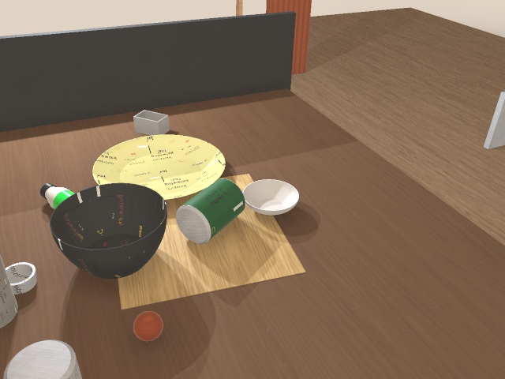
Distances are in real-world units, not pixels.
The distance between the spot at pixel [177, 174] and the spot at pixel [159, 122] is 19.4 cm.
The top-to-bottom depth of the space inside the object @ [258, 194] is 2.7 cm.
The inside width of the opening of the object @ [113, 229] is 17.0 cm.
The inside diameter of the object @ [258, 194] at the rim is 10.3 cm.
